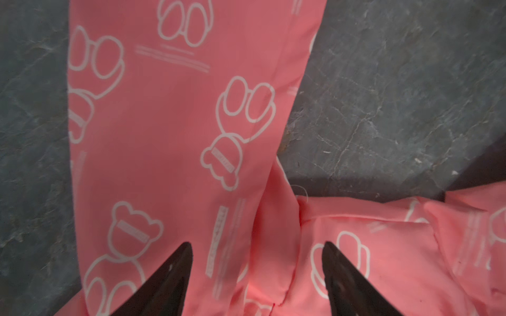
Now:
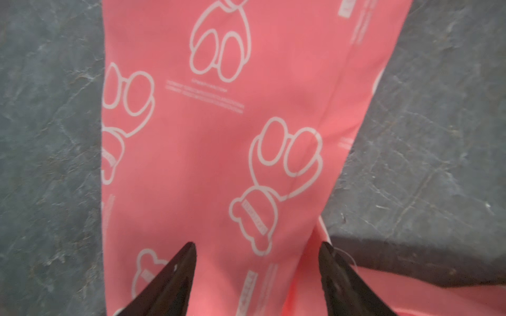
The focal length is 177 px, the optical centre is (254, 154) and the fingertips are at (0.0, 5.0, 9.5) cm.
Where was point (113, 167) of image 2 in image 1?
[82, 127]
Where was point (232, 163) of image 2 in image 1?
[202, 118]
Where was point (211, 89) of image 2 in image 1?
[179, 52]
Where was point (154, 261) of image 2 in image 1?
[129, 212]
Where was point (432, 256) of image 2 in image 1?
[363, 185]
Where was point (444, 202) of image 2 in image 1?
[368, 144]
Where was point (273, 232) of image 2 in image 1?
[239, 169]
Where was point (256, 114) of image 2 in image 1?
[220, 74]
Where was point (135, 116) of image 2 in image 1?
[104, 79]
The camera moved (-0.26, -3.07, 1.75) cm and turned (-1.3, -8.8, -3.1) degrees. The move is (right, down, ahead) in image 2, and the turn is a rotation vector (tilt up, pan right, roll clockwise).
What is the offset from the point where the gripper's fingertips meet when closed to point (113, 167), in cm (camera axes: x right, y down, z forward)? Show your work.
Same point in image 1: (82, 127)
Lens distortion: small
With the camera's turn undone = (82, 127) rotated by (1.3, 8.8, 3.1) degrees = (129, 119)
Parallax in y = 119 - 167 = -48 px
Pixels from centre = 119 - 154 = -35 px
Depth = (focal length × move down - pixels from centre × move ahead) / parallax = (177 × (-3.07) - (-35) × 1.75) / (-48) = (-543.39 - (-61.25)) / (-48) = -482.14 / (-48) = 10.0 cm
Right of the camera = (x - centre x) × depth / focal length = (113 - 254) × 10.0 / 177 = -8.0 cm
Down from the camera = (y - centre y) × depth / focal length = (167 - 154) × 10.0 / 177 = 0.7 cm
From the fingertips = (right, down, depth) - fingertips = (-8.0, 0.7, 10.0) - (0.0, 5.0, 9.5) = (-8.0, -4.3, 0.5) cm
Is that point where the fingertips would close? no
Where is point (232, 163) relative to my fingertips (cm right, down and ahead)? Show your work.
Same point in image 1: (202, 118)
Lens distortion: small, but non-square pixels can throw off triangulation
Depth by eye ≈ 10.1 cm
Right of the camera = (x - centre x) × depth / focal length = (232 - 254) × 10.1 / 177 = -1.3 cm
Down from the camera = (y - centre y) × depth / focal length = (163 - 154) × 10.1 / 177 = 0.5 cm
From the fingertips = (right, down, depth) - fingertips = (-1.3, 0.5, 10.1) - (0.0, 5.0, 9.5) = (-1.3, -4.5, 0.6) cm
Is that point where the fingertips would close? no
